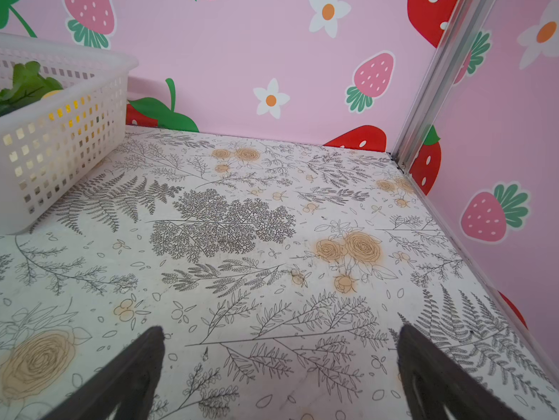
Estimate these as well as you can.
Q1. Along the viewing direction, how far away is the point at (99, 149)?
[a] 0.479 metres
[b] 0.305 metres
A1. b

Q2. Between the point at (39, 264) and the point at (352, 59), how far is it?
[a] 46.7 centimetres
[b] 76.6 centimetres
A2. a

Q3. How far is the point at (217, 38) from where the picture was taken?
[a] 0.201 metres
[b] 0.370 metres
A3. b

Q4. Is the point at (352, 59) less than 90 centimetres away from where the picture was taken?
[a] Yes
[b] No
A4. a

